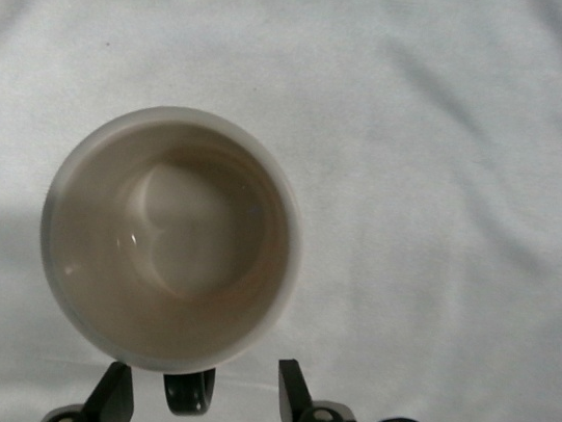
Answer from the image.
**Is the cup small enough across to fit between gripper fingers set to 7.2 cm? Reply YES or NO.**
NO.

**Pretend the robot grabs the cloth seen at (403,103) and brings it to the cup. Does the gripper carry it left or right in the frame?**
left

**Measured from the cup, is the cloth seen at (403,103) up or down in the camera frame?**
up

